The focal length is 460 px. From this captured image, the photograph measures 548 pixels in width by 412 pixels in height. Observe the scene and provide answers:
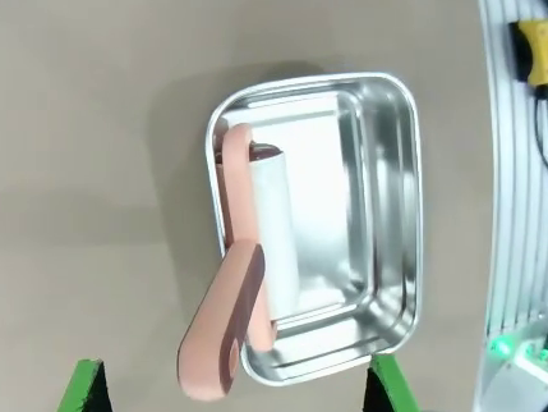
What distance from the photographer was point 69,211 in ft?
0.896

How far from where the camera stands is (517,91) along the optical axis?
21.12 inches

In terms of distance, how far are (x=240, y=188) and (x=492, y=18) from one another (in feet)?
1.479

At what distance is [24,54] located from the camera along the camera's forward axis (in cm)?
24.3

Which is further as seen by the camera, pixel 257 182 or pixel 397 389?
pixel 257 182

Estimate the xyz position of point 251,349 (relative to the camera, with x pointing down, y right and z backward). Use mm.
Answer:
(90, -14, -282)

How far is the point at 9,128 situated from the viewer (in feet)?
0.820

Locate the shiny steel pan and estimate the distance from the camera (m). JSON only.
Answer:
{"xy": [400, 246], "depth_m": 0.308}

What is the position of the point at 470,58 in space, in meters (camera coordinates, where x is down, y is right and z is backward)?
(-0.118, 0.158, -0.336)

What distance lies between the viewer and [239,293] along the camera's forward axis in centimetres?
19.1

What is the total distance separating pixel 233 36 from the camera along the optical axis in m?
0.281

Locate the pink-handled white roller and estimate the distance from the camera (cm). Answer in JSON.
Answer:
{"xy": [275, 227], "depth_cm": 26.5}

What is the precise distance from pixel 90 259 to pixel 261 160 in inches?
5.10

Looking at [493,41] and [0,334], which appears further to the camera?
[493,41]

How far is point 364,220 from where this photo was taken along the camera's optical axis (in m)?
0.333

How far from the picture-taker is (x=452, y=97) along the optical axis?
0.339 m

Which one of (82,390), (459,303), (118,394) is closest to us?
(82,390)

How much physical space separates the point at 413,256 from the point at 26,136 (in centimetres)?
25.8

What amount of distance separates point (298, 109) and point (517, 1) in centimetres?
42.2
